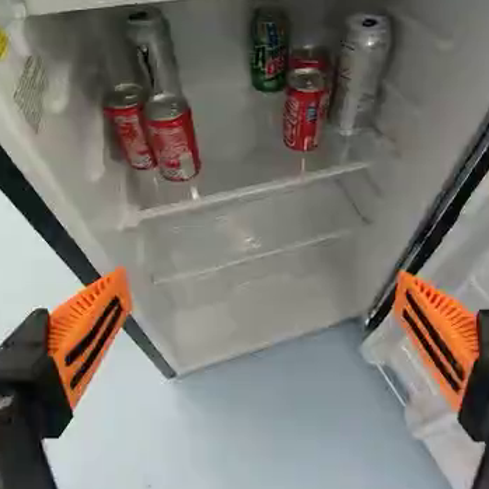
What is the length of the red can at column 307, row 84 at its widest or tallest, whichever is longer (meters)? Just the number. 0.112
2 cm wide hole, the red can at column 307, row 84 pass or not Nope
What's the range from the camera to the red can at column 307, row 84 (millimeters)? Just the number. 436
